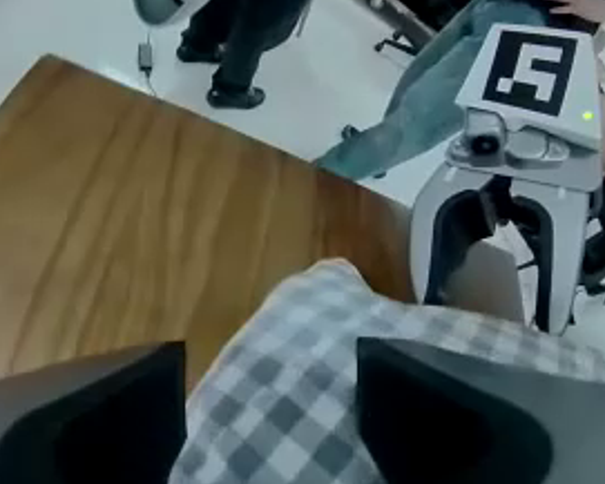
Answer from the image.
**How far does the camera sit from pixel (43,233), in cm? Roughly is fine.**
19

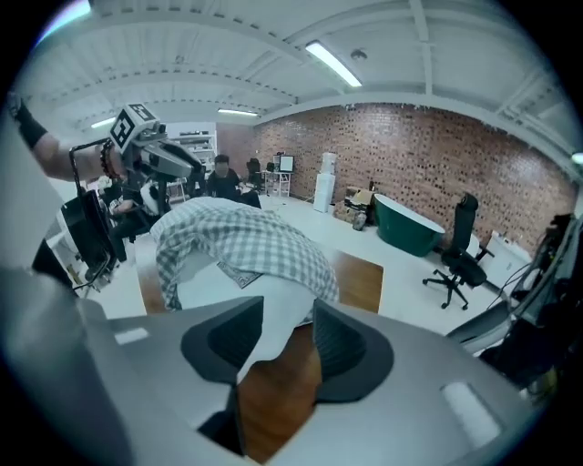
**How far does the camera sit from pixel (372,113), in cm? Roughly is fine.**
203

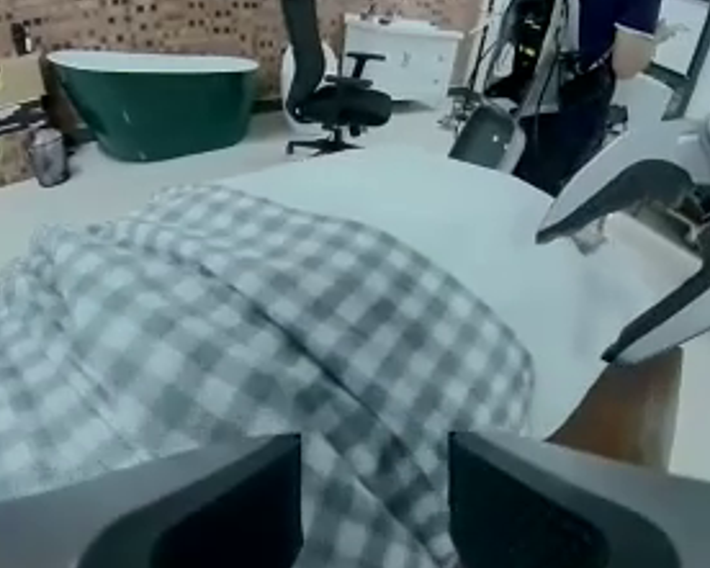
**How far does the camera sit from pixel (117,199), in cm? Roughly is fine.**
187

